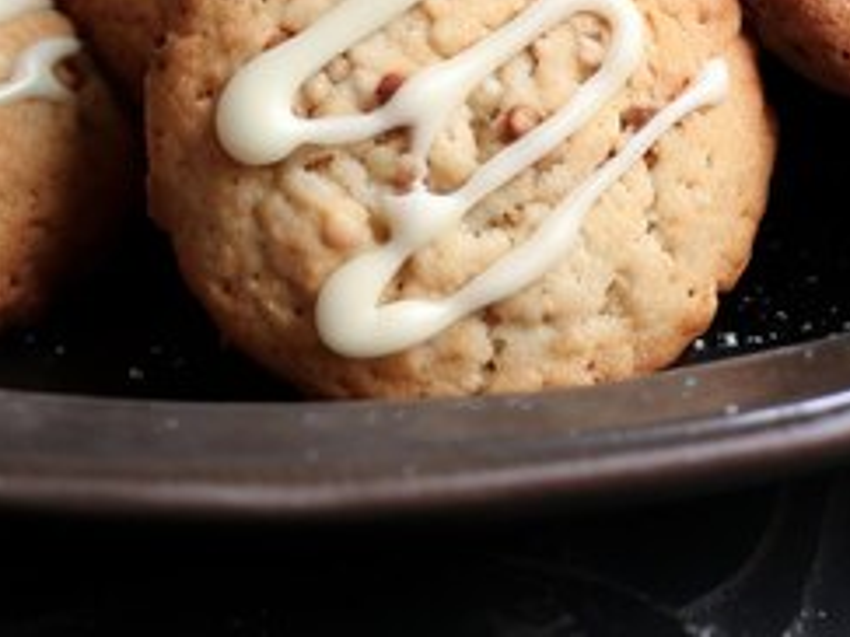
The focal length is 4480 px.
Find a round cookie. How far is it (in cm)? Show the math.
Position in the image: (456, 117)
Edges: (169, 40), (764, 194)
Apparent size = sqrt((764 - 169)^2 + (194 - 40)^2) = 615 px
True size: about 5.9 cm
Distance = focal length * true size / apparent size = 4480 * 5.9 / 615 = 43.0 cm
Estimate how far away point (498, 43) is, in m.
0.431
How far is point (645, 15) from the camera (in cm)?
44.0
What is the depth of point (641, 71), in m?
0.437
